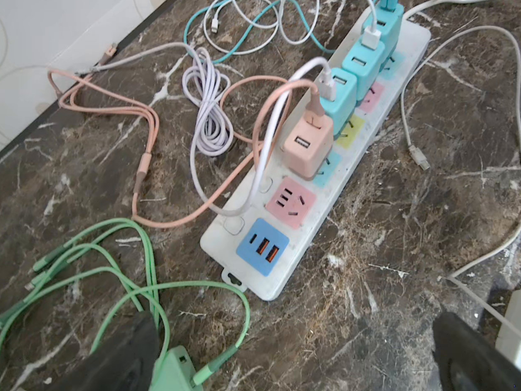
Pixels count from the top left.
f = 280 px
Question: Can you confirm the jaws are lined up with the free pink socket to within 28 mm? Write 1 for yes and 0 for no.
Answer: 0

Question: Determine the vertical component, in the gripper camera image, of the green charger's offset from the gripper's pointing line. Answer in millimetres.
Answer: Target offset 144 mm down.

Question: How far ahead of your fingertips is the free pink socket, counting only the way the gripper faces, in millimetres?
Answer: The free pink socket is 145 mm ahead.

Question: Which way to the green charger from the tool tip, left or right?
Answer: Confirmed: left.

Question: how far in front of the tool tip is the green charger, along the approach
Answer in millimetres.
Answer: Looks like 59 mm.

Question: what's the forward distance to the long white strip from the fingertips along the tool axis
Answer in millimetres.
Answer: 111 mm in the pointing direction.

